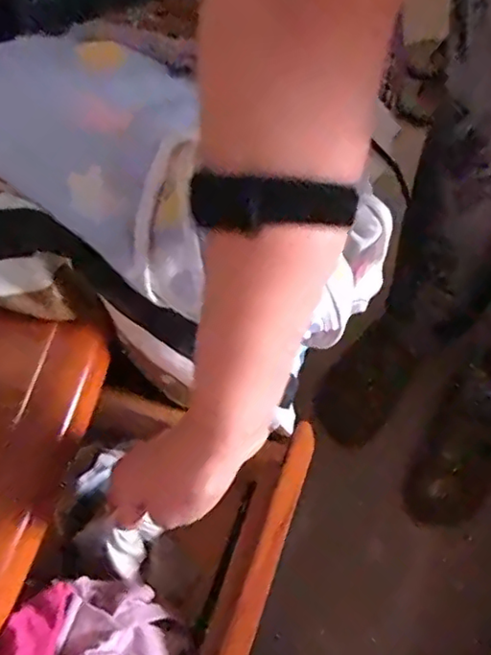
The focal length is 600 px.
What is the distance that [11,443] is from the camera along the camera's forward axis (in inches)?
16.01

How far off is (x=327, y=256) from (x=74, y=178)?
0.186 metres

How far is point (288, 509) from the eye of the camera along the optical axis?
0.435 m

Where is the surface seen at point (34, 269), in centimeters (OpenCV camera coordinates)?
(-13.7, -3.6, 41.2)

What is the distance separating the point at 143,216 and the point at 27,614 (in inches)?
10.36

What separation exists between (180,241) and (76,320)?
0.102 meters

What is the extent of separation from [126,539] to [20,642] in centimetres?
9.5

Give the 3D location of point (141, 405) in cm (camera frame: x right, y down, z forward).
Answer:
(-8.5, 6.5, 50.2)

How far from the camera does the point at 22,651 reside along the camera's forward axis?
360 mm

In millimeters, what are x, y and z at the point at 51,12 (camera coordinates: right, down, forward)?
(-141, -229, 487)

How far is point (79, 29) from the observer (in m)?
0.481

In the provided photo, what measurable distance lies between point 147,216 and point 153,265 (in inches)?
1.18

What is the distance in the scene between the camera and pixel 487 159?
540mm

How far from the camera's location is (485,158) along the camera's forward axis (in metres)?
0.541

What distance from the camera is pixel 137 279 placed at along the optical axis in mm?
399

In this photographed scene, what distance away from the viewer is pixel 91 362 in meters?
0.437

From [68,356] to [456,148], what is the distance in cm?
38.3

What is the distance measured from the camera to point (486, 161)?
1.777 ft
